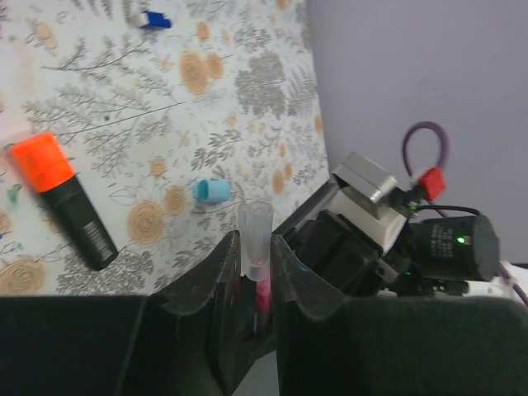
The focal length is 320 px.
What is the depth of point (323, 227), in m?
0.264
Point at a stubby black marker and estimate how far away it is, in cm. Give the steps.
Location: (39, 157)
Edge pixels: (28, 139), (108, 264)
Apparent size = sqrt((108 - 28)^2 + (264 - 139)^2) = 148 px
Physical size ≈ 10.4 cm
Depth = focal length * physical size / apparent size = 320 * 10.4 / 148 = 22.5 cm
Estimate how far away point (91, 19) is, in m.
0.253
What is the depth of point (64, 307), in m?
0.033
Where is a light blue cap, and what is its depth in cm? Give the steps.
Location: (213, 191)
Edge pixels: (192, 191), (230, 191)
Apparent size = 230 - 192 = 38 px
Physical size ≈ 4.4 cm
Depth = focal length * physical size / apparent size = 320 * 4.4 / 38 = 37.1 cm
